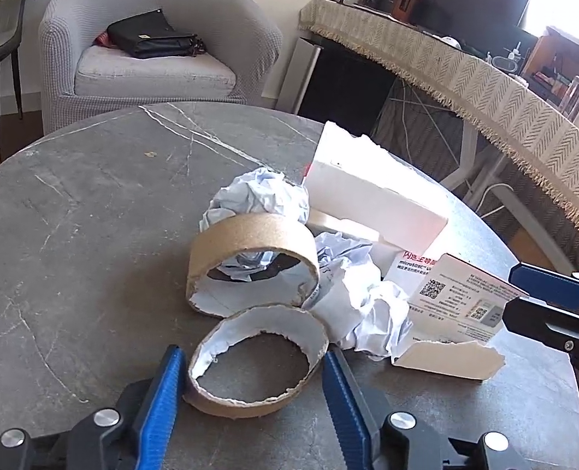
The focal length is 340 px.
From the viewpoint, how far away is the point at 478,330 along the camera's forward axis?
0.556 ft

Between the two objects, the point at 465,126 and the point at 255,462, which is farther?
the point at 465,126

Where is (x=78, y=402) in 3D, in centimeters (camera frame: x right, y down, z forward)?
(-7.6, 5.9, 9.2)

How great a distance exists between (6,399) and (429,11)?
186.2cm

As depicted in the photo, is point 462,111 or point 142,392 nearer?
point 142,392

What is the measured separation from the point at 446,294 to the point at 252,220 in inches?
4.13

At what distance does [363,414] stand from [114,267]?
0.125m

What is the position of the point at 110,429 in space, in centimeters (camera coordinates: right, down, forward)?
(-4.2, 4.6, 6.2)

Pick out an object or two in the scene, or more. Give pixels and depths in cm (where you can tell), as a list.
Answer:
- round grey bench [48,257]: 13.1 cm
- taller ring [253,263]
- flat cardboard ring [256,372]

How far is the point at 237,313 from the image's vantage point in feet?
0.433

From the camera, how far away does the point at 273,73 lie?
156.5 centimetres

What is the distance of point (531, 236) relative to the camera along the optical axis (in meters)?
0.887

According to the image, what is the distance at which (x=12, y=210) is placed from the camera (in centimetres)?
14.2

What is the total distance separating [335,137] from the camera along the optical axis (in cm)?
16.3

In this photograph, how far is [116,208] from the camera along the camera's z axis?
6.68 inches

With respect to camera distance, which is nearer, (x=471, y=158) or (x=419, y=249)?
(x=419, y=249)

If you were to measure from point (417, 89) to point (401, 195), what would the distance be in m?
1.590

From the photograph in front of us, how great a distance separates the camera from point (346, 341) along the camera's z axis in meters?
0.130
